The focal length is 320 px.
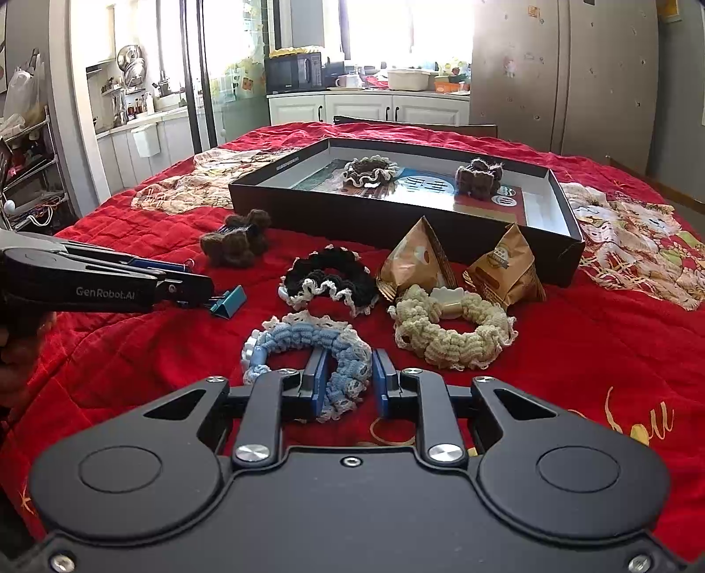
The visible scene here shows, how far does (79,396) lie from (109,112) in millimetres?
4350

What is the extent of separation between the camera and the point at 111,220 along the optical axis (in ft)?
1.194

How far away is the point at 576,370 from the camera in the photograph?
15.1 centimetres

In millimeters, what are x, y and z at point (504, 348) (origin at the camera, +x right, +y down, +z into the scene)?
(88, 41, 170)

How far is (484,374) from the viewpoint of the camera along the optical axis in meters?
0.156

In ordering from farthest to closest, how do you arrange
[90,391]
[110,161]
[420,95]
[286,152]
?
1. [110,161]
2. [420,95]
3. [286,152]
4. [90,391]

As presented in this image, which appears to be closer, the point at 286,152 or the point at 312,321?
the point at 312,321

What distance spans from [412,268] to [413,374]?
105 millimetres

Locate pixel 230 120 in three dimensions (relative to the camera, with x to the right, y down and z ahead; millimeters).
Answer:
(-808, -1064, 1941)

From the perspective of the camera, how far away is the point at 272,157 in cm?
53.7

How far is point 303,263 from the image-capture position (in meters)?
0.227

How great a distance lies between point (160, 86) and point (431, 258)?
4023 mm

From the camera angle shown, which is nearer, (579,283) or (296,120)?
(579,283)

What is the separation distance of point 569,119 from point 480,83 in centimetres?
43.3

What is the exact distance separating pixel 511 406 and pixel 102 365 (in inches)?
8.94

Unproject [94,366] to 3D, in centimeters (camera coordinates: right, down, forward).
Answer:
(-17.1, 6.0, 16.4)

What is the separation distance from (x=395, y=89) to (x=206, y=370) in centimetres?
199.7

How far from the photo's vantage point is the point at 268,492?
1.76 inches

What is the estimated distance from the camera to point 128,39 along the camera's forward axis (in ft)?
7.750

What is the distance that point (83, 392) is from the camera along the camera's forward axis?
147mm

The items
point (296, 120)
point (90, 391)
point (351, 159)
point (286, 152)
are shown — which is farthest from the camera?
point (296, 120)

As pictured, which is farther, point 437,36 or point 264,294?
point 437,36

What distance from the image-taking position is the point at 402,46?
72.95 inches
